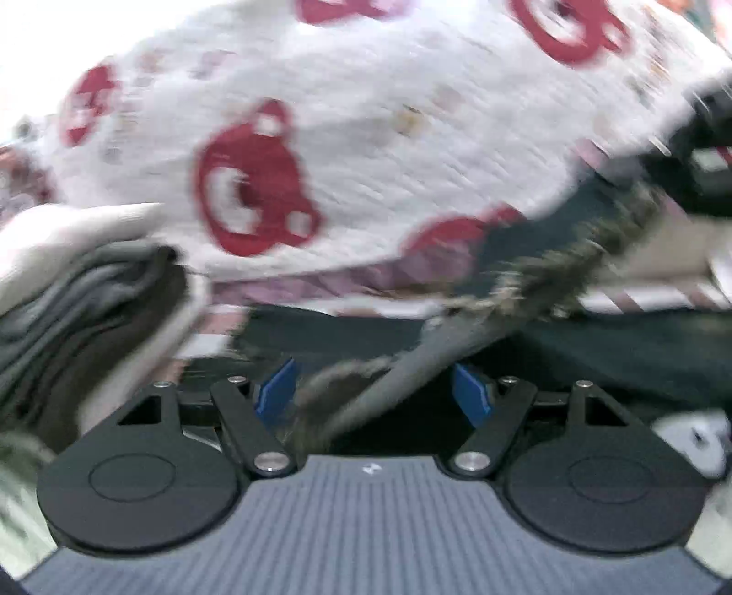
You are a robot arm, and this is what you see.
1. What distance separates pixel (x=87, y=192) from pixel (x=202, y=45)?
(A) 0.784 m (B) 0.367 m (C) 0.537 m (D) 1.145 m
(B) 0.367 m
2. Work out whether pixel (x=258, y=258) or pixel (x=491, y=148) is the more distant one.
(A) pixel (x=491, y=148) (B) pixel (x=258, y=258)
(B) pixel (x=258, y=258)
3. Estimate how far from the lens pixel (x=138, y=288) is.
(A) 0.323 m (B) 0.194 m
(A) 0.323 m
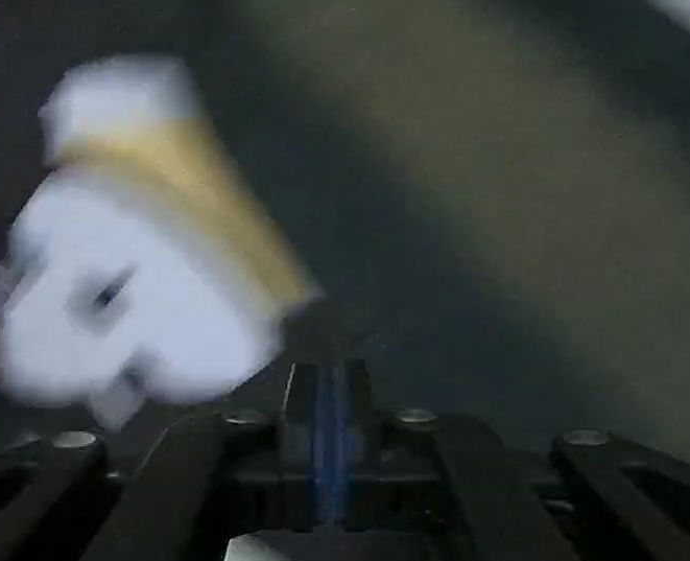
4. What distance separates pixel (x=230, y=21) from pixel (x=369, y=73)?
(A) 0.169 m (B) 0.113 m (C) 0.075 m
(C) 0.075 m
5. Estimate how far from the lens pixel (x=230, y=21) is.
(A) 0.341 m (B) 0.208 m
(A) 0.341 m
